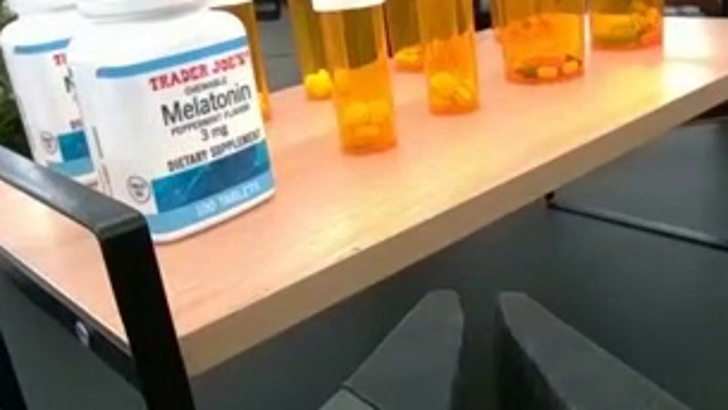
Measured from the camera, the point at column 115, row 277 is 17.2 centimeters away.
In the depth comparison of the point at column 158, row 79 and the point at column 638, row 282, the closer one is the point at column 158, row 79.
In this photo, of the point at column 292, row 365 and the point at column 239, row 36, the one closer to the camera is the point at column 239, row 36.
